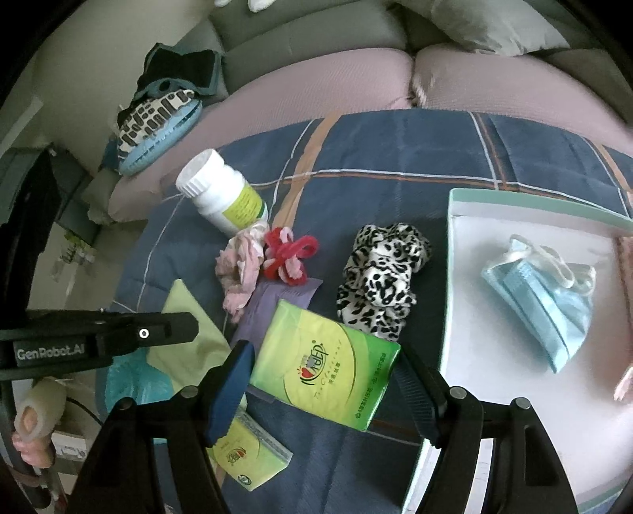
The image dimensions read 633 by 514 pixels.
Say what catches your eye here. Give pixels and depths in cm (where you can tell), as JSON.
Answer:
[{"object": "red scrunchie", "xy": [287, 253], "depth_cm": 18.9}, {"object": "purple packet", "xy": [274, 299]}, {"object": "white tray", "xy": [467, 316], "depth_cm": 14.0}, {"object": "green tissue pack", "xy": [324, 367], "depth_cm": 10.4}, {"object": "crumpled pink cloth", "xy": [239, 265], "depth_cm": 18.1}, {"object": "blue face mask", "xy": [542, 284]}]

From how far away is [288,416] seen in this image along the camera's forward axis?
157 millimetres

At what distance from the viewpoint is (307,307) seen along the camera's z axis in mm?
187

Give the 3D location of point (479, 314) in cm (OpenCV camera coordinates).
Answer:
(10.6, 2.3, 13.7)

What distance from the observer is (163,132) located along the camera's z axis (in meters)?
0.630

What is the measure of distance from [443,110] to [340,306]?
0.295m

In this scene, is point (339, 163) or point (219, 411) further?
point (339, 163)

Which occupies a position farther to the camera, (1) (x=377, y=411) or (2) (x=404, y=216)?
(2) (x=404, y=216)

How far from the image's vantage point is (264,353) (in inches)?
4.26

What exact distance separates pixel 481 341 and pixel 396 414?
72 millimetres

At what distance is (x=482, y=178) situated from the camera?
17.3cm

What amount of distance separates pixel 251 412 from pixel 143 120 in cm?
107.5

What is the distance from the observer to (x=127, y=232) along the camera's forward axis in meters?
1.479

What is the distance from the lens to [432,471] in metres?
0.106

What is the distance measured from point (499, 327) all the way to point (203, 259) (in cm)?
29.7

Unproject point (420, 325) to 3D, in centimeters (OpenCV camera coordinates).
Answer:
(6.7, 3.1, 15.2)

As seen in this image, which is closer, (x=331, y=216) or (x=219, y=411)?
(x=219, y=411)

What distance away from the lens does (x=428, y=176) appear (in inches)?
7.73
